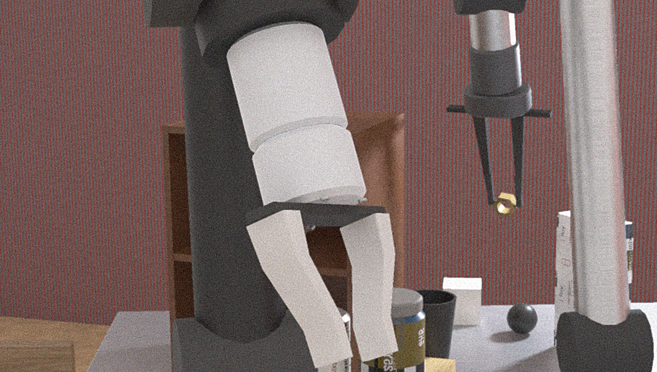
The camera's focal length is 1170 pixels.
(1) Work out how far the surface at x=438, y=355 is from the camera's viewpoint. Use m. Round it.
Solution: 1.4 m
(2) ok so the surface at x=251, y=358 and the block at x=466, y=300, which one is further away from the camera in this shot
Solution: the block at x=466, y=300
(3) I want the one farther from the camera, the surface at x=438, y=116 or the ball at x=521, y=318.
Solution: the surface at x=438, y=116
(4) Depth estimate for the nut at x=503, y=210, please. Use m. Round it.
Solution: 1.5 m
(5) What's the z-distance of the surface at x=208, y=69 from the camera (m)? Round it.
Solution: 1.0 m
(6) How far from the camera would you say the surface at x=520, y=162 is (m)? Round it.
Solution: 1.4 m
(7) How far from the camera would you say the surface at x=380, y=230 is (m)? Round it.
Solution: 0.7 m
